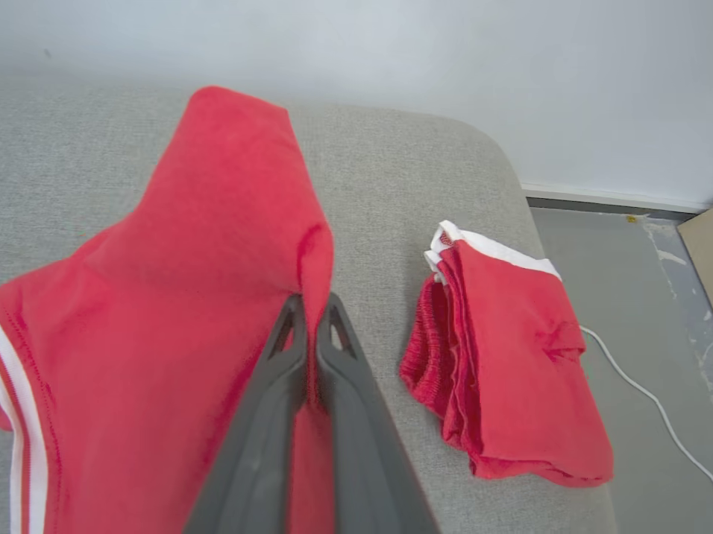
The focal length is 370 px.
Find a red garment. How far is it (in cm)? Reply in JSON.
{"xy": [491, 371], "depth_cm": 21.5}
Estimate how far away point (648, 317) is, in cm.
78.8
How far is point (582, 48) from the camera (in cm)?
45.6
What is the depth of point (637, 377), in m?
0.723
